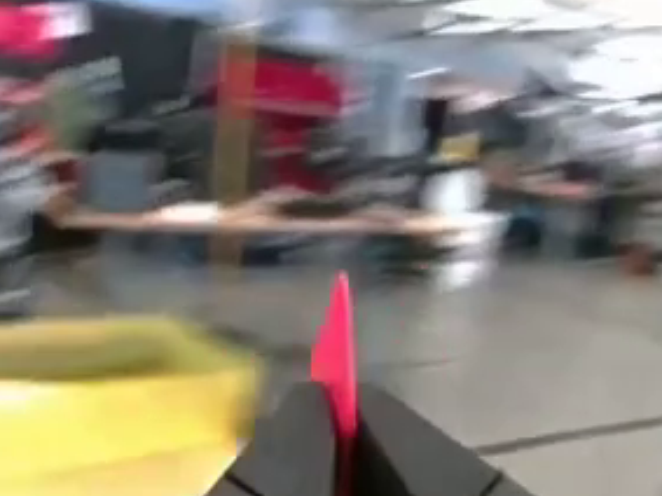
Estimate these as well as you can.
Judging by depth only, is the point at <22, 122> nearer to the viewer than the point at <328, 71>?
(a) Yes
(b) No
(a)
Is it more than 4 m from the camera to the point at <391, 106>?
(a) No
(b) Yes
(b)
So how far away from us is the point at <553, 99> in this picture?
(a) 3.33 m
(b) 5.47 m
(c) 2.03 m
(b)
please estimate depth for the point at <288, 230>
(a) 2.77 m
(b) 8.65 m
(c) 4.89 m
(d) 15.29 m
(a)
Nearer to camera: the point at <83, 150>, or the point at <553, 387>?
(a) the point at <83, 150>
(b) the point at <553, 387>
(a)
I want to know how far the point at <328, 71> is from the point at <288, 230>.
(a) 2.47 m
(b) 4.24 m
(a)
